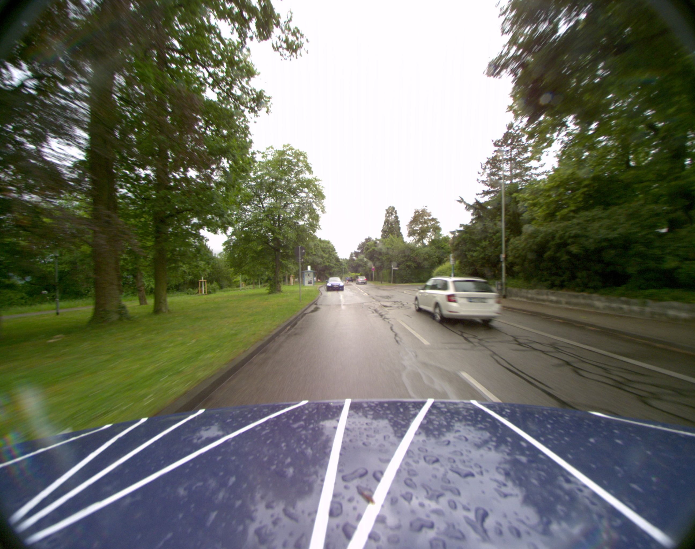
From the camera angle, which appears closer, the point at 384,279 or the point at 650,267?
the point at 650,267

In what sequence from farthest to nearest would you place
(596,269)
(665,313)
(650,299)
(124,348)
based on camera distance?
1. (596,269)
2. (650,299)
3. (665,313)
4. (124,348)

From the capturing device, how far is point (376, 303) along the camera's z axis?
1403 cm

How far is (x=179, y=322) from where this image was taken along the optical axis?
8.61m

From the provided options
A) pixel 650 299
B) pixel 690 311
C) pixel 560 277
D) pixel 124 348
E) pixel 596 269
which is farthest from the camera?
pixel 560 277

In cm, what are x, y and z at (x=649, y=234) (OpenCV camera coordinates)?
(1038, -147, 842)

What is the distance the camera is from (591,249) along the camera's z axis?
8.82 m

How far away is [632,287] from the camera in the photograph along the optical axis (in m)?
8.40

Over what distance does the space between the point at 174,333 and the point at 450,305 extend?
24.7 feet

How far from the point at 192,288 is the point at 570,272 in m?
45.0

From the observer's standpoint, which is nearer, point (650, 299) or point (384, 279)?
point (650, 299)

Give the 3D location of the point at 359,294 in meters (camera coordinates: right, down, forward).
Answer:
(0.91, 1.48, 20.82)

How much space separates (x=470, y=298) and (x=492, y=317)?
0.62 meters

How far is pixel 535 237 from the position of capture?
1085 centimetres

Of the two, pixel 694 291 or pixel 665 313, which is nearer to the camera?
pixel 665 313

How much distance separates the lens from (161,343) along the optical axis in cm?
572

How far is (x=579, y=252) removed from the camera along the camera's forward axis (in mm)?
9109

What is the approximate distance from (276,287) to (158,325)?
13.6 meters

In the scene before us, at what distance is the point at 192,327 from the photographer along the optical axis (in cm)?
729

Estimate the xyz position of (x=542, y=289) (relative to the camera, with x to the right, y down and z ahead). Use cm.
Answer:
(967, 60, 1216)

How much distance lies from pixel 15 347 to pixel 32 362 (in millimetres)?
2732

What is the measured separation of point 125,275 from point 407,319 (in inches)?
465

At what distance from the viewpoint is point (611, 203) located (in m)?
11.0
